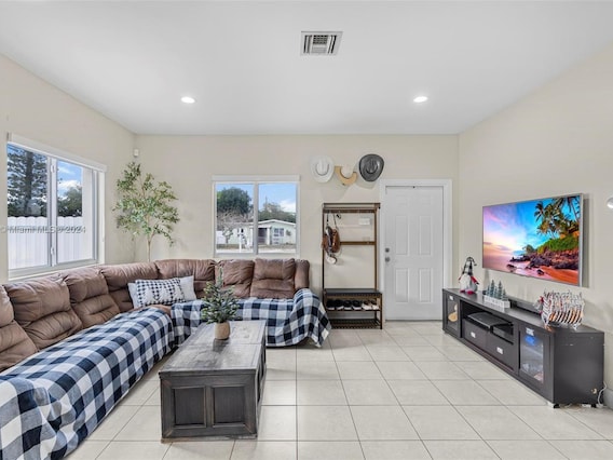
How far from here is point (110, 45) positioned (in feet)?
7.42

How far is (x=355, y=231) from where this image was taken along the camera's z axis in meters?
4.54

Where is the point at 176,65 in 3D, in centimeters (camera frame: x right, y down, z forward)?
(-109, -137, 255)

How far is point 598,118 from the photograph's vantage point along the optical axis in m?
2.54

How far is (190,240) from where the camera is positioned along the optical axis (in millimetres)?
4453

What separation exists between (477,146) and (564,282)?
210 centimetres

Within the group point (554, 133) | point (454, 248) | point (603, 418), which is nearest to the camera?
point (603, 418)

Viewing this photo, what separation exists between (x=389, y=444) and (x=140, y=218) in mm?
3642

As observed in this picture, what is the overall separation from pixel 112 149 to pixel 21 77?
1.39m

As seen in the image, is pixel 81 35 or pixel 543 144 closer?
pixel 81 35

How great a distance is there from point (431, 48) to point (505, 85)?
3.78 feet

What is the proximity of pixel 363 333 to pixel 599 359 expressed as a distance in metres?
2.22

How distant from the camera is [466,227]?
443 cm

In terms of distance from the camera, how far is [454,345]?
3.69 m

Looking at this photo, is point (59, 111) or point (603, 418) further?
point (59, 111)

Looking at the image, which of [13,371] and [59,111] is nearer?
[13,371]

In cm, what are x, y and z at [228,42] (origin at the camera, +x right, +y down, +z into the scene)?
(-58, -137, 226)

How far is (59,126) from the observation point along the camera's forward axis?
2986mm

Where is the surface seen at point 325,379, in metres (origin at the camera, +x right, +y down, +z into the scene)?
(0.16, 1.33, 2.79)

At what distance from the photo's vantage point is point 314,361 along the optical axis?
3174 millimetres

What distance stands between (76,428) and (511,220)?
4.04 meters

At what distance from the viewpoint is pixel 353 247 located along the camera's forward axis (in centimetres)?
453

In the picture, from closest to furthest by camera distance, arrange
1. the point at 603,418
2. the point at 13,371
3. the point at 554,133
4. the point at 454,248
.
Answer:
the point at 13,371
the point at 603,418
the point at 554,133
the point at 454,248
